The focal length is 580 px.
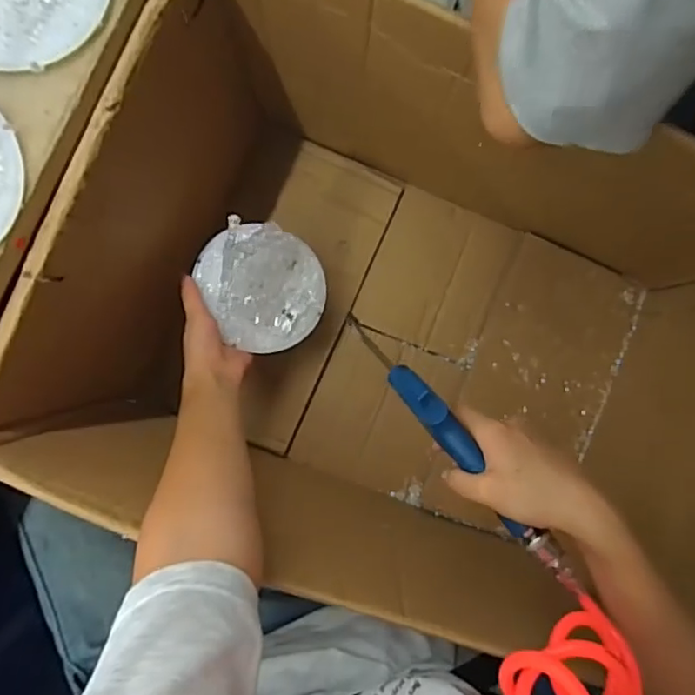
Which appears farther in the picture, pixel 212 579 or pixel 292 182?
pixel 292 182

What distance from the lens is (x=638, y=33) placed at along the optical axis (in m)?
0.283

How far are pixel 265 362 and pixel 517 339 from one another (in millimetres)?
310

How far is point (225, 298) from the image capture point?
1.980 ft

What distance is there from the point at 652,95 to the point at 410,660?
45.0 cm

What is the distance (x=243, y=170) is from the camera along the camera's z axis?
2.291ft

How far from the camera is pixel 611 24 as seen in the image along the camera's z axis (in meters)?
0.283

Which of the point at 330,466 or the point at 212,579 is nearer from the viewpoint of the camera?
the point at 212,579

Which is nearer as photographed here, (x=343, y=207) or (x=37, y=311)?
(x=37, y=311)

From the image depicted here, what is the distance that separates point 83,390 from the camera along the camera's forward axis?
539 mm

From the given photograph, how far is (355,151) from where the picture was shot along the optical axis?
0.723 meters

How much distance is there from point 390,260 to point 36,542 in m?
0.470

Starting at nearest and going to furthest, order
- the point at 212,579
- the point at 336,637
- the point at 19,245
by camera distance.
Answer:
the point at 212,579
the point at 19,245
the point at 336,637

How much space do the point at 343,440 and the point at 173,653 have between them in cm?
45.3

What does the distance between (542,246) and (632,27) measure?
1.414ft

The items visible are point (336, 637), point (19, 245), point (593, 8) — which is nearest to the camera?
point (593, 8)

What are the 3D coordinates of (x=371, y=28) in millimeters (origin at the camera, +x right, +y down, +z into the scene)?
(23, -255, 468)

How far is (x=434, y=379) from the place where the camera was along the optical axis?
2.385ft

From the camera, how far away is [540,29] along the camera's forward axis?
31.1 cm

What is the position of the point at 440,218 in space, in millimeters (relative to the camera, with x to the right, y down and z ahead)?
(123, -163, 728)

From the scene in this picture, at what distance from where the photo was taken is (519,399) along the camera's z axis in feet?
2.340

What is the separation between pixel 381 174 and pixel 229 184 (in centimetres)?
18.0

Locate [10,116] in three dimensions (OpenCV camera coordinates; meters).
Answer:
(-0.216, -0.151, 0.412)
